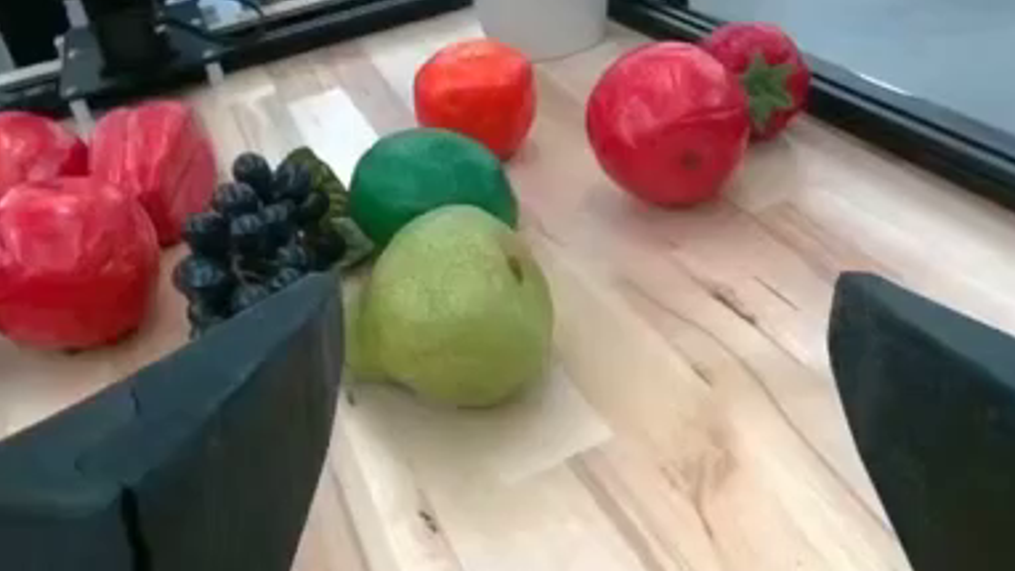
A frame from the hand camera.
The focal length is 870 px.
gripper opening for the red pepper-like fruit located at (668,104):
3.1 inches
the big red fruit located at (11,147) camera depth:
18.9 inches
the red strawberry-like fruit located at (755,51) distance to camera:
18.4 inches
